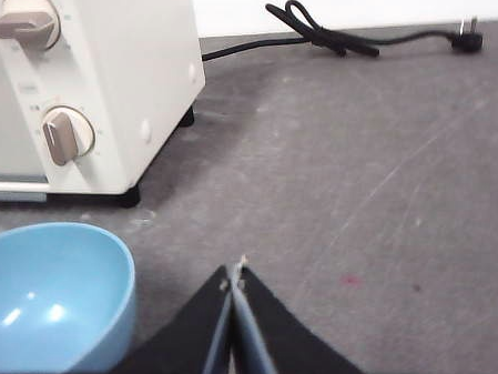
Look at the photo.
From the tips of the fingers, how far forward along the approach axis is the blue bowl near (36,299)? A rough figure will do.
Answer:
5 inches or so.
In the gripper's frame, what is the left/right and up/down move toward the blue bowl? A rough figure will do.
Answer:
Move 5 inches left and 4 inches down.
